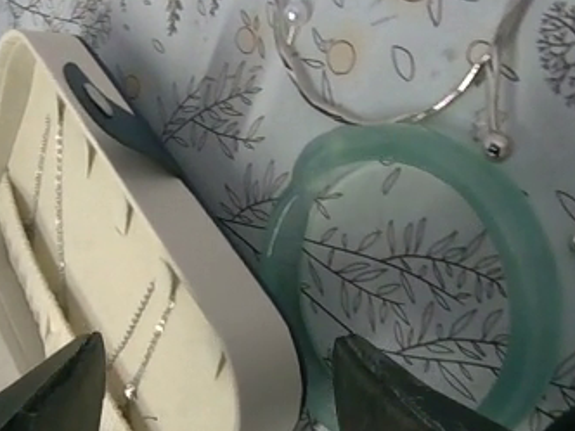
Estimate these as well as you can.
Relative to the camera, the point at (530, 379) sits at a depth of 0.135m.
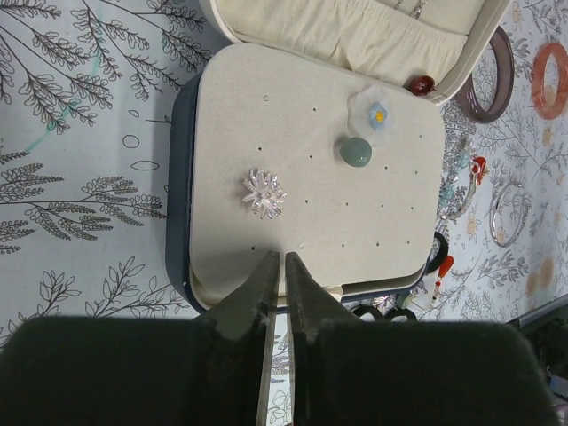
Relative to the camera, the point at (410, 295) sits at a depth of 0.250m.
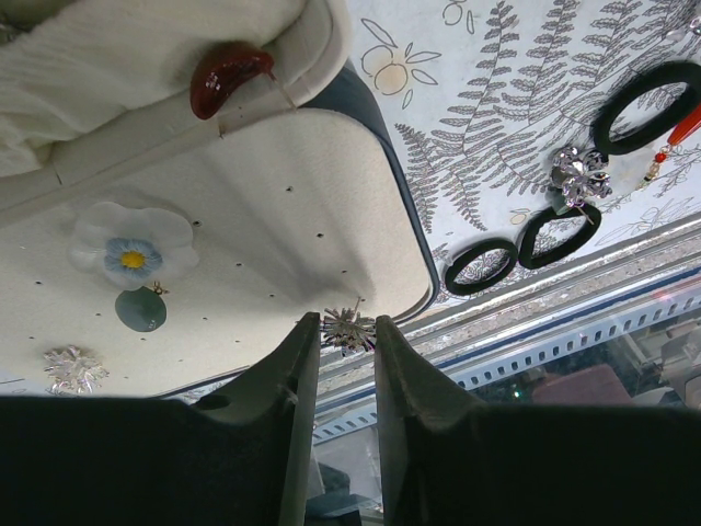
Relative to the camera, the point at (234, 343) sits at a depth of 0.163m.
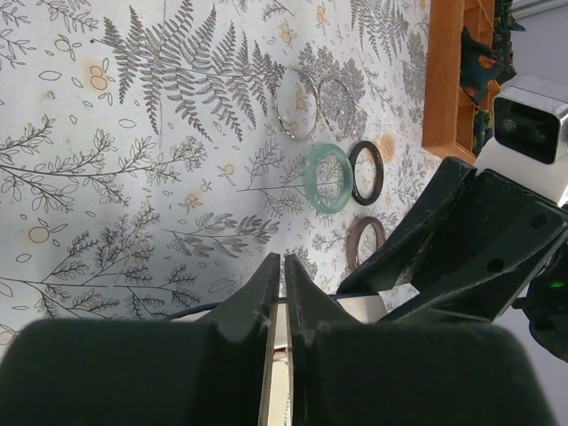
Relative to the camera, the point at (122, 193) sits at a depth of 0.215m.
